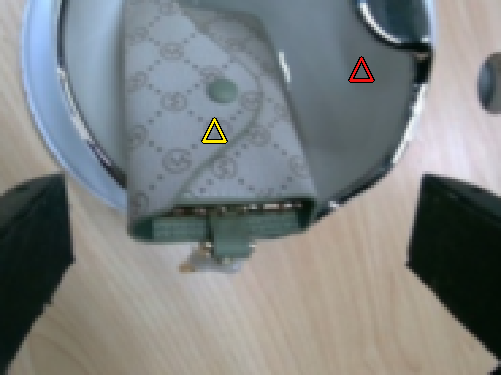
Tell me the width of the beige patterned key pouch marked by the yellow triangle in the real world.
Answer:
5.9 centimetres
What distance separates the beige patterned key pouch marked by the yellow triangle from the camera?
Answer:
12.4 centimetres
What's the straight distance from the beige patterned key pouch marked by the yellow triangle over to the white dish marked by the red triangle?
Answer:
6.8 centimetres
